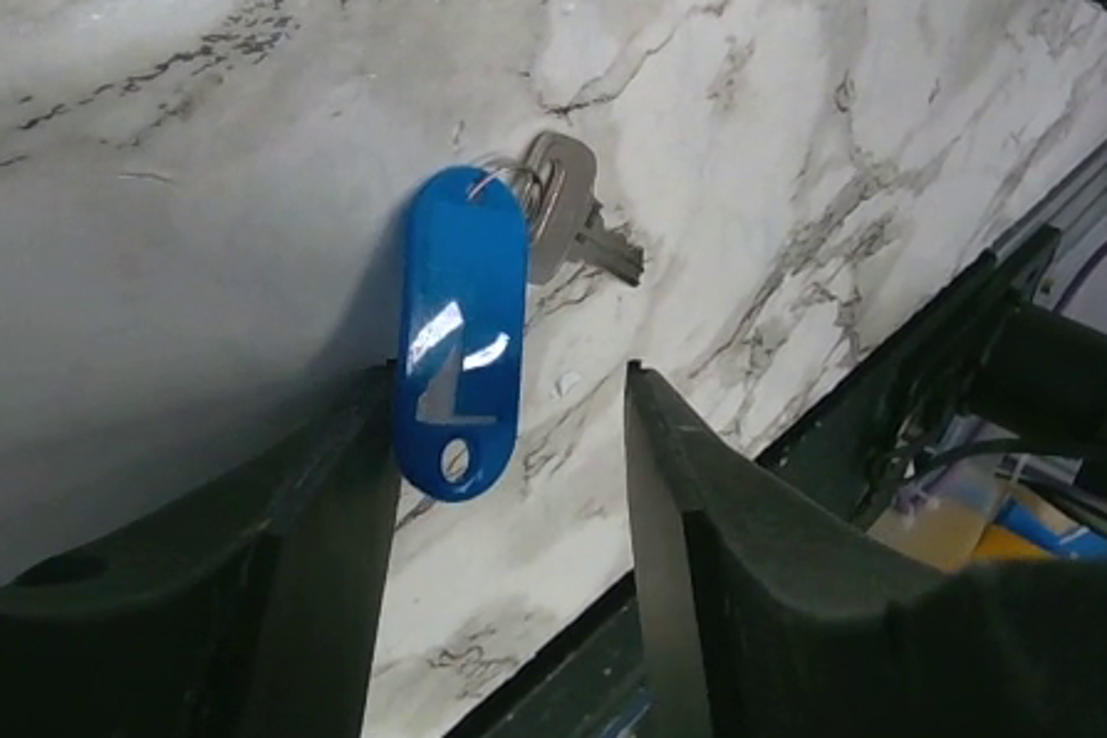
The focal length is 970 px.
[INFO] farther object (the blue tag | the tiny silver key): The tiny silver key
[INFO] real length of the blue tag: 49 mm
